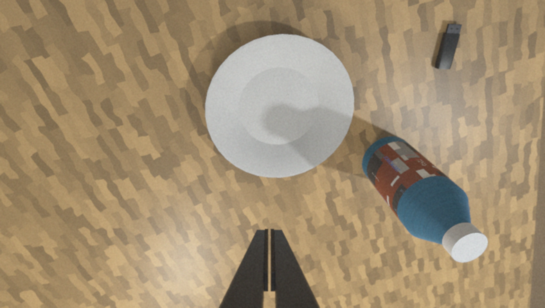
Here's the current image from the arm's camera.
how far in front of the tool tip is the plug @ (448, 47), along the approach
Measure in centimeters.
25.8cm
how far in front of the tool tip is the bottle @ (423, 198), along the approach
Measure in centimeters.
16.6cm
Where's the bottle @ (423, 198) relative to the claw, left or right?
right
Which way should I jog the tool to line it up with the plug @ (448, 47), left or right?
right
